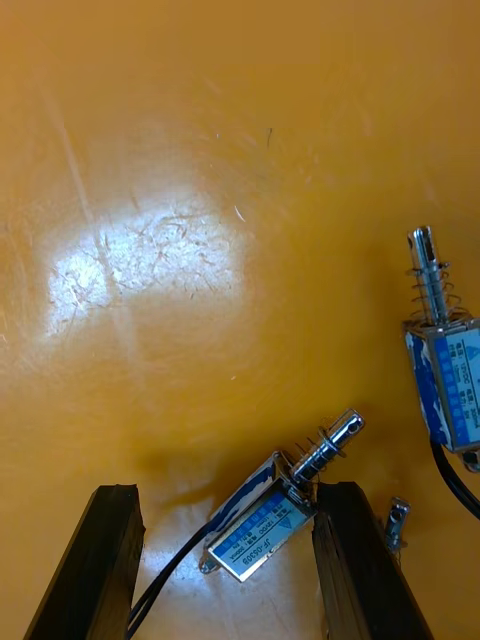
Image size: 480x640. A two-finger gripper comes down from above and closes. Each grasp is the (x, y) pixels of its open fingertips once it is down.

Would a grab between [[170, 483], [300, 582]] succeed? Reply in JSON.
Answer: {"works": true}

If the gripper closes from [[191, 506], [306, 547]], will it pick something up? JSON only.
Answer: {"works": true}

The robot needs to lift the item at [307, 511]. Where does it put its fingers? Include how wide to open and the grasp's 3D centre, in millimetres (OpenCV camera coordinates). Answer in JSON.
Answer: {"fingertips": [[205, 472], [299, 559]], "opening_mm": 37, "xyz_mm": [6, 59, 111]}

